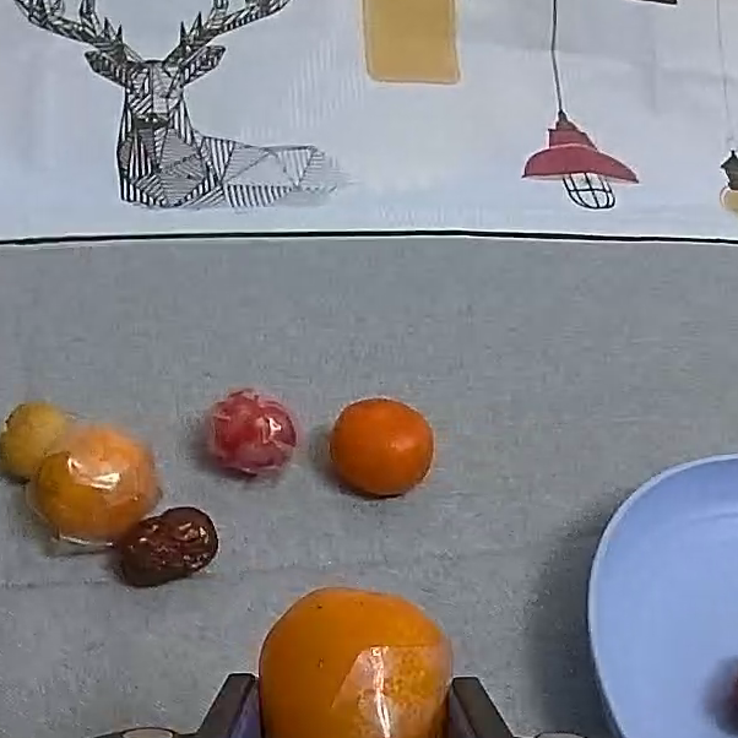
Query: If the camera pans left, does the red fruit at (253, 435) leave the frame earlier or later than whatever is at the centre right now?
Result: later
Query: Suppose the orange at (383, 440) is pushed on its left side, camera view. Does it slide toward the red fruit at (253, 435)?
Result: no
